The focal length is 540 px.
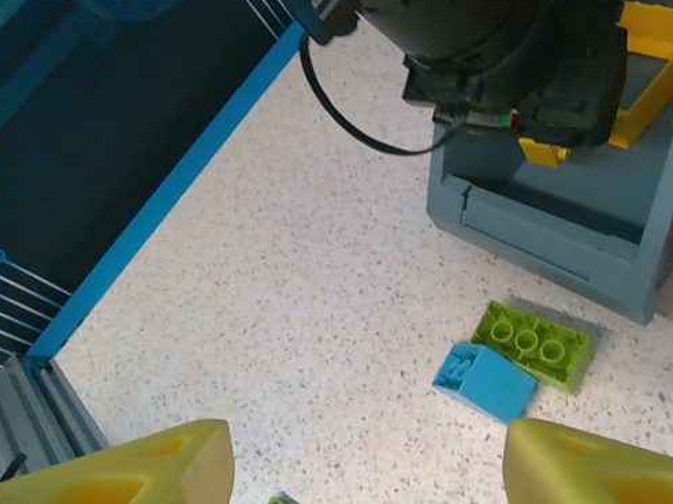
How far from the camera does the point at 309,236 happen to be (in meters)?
0.48

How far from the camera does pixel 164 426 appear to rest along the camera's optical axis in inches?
17.93

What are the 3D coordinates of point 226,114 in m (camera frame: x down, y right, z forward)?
(-0.179, -0.142, 0.698)

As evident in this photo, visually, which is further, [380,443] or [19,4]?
[19,4]

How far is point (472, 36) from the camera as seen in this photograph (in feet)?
0.60

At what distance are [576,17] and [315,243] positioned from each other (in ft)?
0.97

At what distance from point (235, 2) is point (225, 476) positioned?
0.70 m

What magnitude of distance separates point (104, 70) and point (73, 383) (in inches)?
13.56

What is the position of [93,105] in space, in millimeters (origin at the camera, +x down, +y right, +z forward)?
(-167, -276, 616)

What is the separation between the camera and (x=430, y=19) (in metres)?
0.17

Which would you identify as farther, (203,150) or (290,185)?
(203,150)

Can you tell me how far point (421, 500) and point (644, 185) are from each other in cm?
24.4

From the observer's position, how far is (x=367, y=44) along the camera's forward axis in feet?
1.96

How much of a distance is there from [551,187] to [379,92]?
0.759 ft

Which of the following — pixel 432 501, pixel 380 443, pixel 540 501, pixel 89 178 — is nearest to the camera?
pixel 540 501

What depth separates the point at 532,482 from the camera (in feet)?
0.26

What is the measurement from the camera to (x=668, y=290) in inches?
11.86

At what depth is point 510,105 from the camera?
0.758 feet

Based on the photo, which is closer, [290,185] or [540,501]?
[540,501]

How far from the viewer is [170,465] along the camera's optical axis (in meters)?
0.07

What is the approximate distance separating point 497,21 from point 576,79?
0.203 feet

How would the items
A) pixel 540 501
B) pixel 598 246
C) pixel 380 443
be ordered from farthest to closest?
pixel 380 443 → pixel 598 246 → pixel 540 501

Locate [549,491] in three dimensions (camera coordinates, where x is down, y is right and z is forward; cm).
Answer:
(3.3, 2.9, 7.2)
